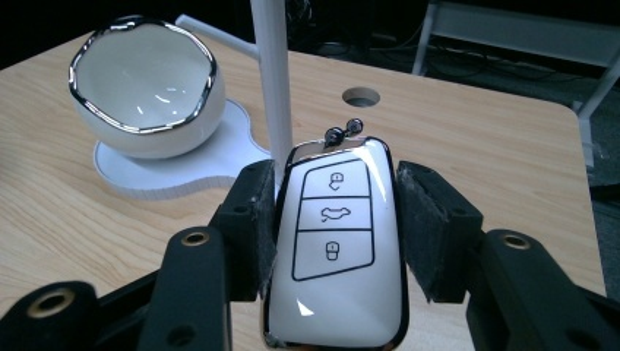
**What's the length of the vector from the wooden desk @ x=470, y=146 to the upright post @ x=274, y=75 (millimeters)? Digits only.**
242

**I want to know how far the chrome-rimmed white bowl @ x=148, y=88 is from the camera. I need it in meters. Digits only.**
0.337

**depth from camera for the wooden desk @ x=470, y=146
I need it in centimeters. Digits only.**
34.4

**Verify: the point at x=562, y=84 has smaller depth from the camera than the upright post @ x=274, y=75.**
No.

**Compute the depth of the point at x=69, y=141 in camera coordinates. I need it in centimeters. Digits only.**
37.4

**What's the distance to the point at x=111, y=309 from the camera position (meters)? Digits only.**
0.062

